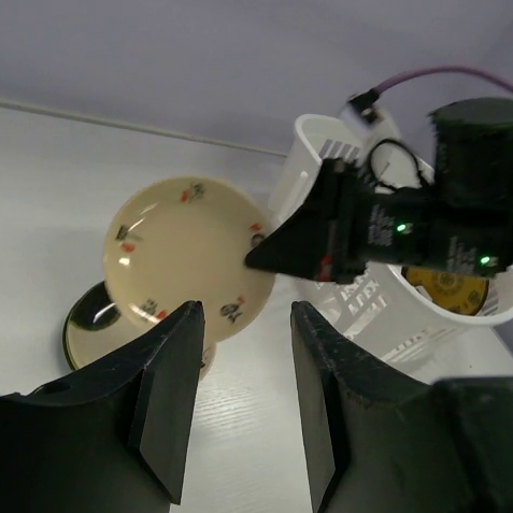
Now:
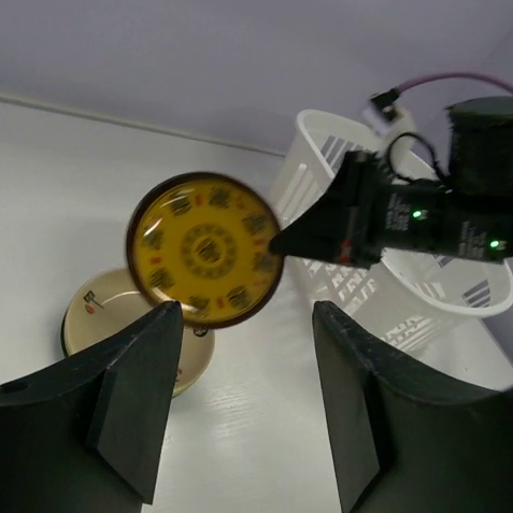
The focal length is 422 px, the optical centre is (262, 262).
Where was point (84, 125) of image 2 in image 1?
[83, 133]
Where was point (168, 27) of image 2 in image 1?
[165, 34]
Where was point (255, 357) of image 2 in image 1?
[257, 361]
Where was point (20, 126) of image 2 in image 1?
[20, 135]
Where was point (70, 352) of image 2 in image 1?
[77, 362]
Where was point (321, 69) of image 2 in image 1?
[317, 73]
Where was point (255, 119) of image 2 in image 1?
[253, 124]
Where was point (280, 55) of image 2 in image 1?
[277, 59]
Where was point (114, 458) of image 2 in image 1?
on the gripper
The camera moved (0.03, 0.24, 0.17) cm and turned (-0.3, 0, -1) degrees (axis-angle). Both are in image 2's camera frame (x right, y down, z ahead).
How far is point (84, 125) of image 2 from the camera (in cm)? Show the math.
In image 1: (83, 133)
Lens distortion: small
Corrected for the turn = (83, 133) rotated by (0.3, 0, 1) degrees = (85, 127)
Disparity in y = 127 - 125 = 2 px, too small to triangulate
Estimated depth ≈ 63.2 cm
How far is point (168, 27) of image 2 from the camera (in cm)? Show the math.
In image 1: (165, 34)
Lens distortion: small
Corrected for the turn = (165, 34) rotated by (0.3, 0, 1) degrees = (169, 29)
Disparity in y = 29 - 27 = 2 px, too small to triangulate
Estimated depth ≈ 62.3 cm
